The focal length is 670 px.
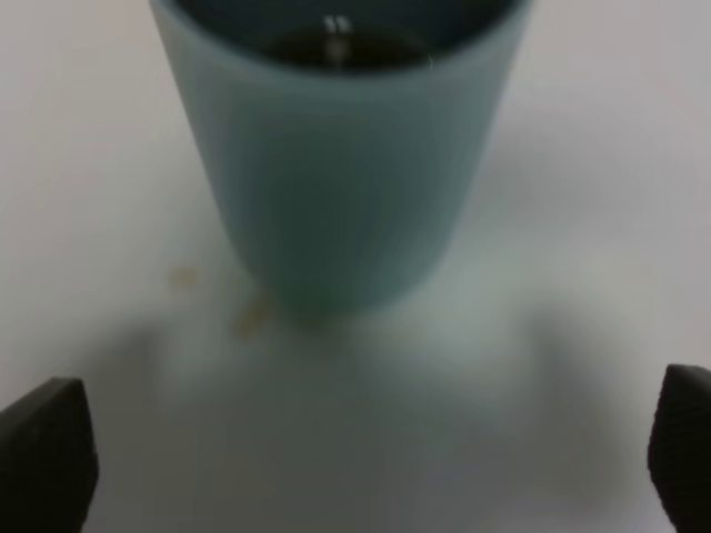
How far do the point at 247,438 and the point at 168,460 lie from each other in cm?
1.9

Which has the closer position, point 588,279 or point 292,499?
point 292,499

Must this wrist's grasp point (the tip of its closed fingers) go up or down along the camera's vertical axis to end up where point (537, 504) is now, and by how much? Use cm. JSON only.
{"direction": "down", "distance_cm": 2.5}

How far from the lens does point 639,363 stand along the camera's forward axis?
0.18m

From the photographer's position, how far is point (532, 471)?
0.536ft

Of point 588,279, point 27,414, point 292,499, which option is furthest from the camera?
point 588,279

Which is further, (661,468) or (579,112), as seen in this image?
(579,112)

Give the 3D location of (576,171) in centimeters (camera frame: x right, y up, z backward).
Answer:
(7.0, 3.1, -21.1)

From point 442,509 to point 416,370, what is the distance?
3.4cm

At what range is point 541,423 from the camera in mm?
169

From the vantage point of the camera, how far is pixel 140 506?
0.15m

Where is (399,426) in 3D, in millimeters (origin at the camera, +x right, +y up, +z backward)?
(12, -39, -166)

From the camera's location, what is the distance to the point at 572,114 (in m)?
0.22

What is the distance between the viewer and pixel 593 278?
19.2 centimetres

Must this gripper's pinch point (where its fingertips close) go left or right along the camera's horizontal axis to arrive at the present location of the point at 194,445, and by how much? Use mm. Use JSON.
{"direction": "left", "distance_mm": 42}

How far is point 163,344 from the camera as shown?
0.17 metres

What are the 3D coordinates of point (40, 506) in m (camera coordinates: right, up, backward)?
(-0.046, -0.035, -0.100)

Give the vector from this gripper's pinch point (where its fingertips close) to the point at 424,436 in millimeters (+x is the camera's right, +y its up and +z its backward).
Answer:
(13, -10, -46)

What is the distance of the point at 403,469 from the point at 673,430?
6.6cm

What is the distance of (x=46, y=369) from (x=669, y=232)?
6.99 inches

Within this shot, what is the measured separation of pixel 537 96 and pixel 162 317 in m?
0.14

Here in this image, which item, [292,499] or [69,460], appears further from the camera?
[292,499]

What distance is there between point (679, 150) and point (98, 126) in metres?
0.18

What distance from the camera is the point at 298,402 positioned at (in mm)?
168

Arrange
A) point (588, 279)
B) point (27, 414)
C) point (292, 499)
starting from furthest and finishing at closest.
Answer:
point (588, 279) > point (292, 499) > point (27, 414)

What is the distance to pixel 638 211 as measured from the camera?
0.672 ft

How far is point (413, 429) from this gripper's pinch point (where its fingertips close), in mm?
48
